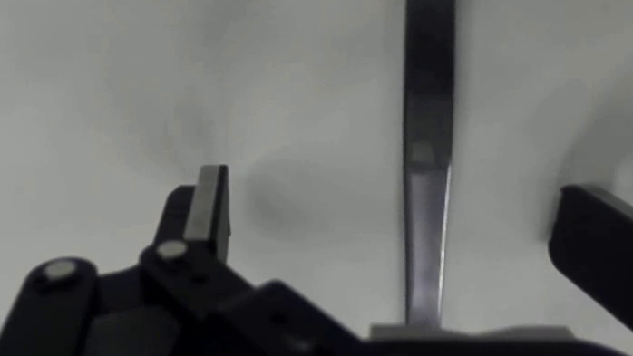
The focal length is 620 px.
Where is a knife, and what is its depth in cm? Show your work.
Location: (428, 129)
Edge pixels: (402, 137), (452, 138)
Apparent size = sqrt((452 - 402)**2 + (138 - 137)**2) = 50 px
Actual size ~ 1.2 cm
Depth = focal length * actual size / apparent size = 620 * 1.2 / 50 = 14.9 cm
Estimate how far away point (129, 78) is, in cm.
16.0
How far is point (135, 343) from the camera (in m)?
0.109
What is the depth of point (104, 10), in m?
0.155
